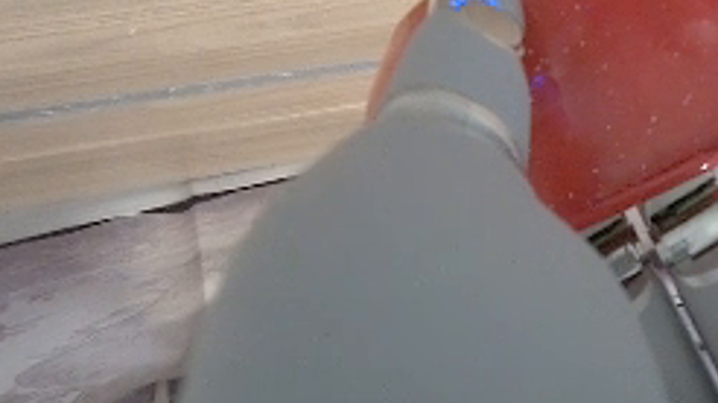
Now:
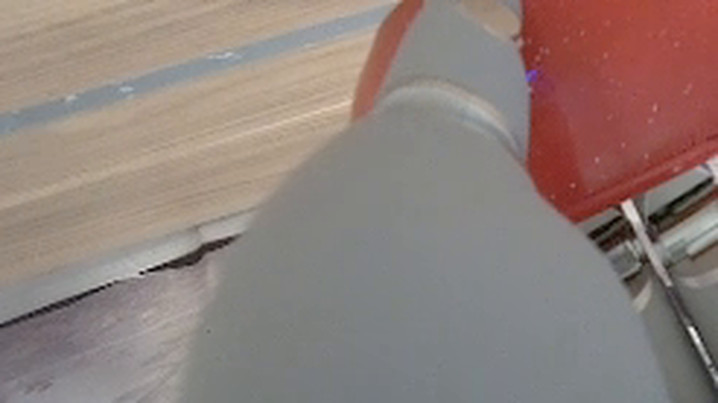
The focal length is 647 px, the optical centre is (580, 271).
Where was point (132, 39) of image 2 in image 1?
[234, 62]
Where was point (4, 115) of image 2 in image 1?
[125, 95]
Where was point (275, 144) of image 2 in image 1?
[282, 128]
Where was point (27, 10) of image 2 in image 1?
[188, 44]
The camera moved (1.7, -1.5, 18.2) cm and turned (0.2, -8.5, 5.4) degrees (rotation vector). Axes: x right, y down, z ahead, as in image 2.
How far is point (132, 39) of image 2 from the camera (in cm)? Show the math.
Match in image 1: (234, 62)
Lens distortion: small, but non-square pixels can throw off triangulation
Depth by eye ≈ 27.6 cm
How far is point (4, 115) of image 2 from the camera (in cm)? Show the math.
Match in image 1: (125, 95)
Lens distortion: small, but non-square pixels can throw off triangulation
Depth by eye ≈ 29.9 cm
